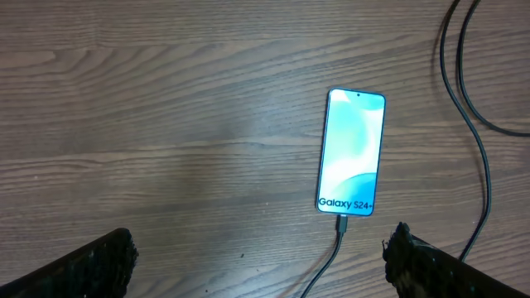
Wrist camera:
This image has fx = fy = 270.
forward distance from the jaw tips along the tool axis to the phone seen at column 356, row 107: 0.258 m
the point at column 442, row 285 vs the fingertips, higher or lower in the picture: lower
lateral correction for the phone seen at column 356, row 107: right
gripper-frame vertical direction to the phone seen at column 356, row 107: down
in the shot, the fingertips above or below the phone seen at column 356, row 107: below
